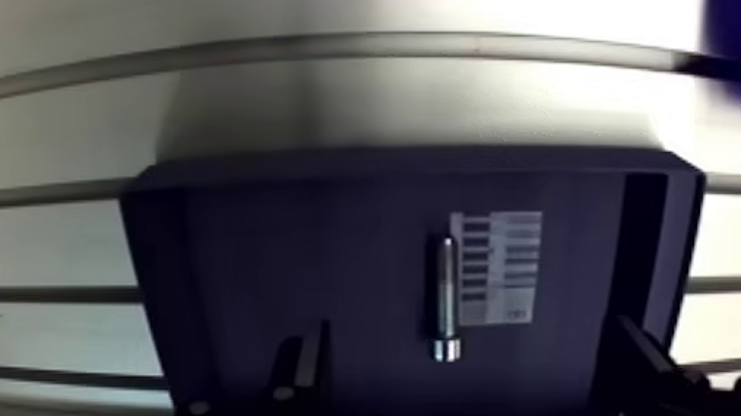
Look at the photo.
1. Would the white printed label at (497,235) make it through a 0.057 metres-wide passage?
yes
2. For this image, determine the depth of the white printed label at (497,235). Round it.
0.21 metres
